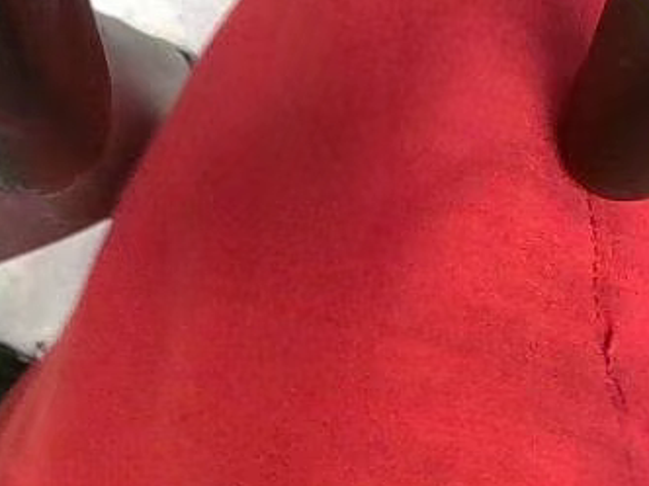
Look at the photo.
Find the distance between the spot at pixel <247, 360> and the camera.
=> about 0.092 metres
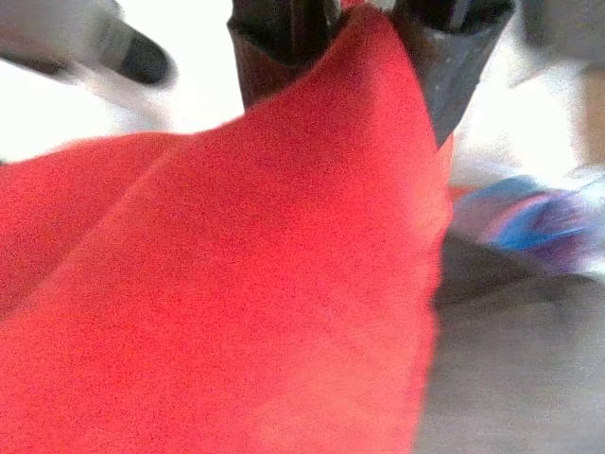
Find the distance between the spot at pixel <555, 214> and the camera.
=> about 0.645 metres
